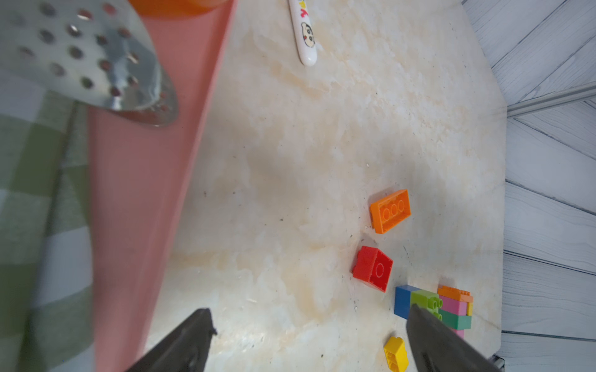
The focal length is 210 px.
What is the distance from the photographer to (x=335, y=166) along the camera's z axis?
0.201 m

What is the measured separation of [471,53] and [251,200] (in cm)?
59.0

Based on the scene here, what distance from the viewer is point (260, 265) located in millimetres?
153

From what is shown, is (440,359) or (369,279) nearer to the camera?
(440,359)

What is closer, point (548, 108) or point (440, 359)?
point (440, 359)

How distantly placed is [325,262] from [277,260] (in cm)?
5.0

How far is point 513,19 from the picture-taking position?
45.8 centimetres

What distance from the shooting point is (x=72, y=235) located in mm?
89

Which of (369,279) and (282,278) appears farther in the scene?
(369,279)

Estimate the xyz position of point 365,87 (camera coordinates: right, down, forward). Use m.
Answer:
(0.067, -0.114, 0.231)

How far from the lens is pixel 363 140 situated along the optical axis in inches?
8.95

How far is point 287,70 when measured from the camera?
0.556 ft

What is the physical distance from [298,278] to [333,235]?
50 mm

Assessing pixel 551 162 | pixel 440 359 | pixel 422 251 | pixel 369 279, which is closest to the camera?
pixel 440 359

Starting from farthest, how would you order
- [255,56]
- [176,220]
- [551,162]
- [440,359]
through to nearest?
[551,162] > [255,56] > [176,220] > [440,359]

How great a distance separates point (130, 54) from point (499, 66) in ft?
2.657

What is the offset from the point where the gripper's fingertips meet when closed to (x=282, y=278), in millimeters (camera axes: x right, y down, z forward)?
(-17, 10, 69)

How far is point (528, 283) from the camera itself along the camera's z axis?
0.590 meters

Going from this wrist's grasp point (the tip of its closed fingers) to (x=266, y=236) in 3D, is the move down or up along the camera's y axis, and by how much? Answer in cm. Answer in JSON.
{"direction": "up", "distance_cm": 2.3}

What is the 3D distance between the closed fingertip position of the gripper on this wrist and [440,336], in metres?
0.052

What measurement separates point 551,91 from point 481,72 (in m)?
0.329

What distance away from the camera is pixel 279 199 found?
16.3 centimetres

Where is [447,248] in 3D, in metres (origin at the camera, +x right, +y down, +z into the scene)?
(0.242, 0.082, 0.355)

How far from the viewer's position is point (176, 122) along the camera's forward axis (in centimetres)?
11.9

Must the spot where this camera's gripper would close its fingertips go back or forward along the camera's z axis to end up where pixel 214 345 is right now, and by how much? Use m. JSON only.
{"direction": "forward", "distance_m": 0.037}

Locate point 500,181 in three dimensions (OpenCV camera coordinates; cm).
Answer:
(55.9, -4.3, 59.7)

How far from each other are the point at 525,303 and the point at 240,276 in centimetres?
83.2
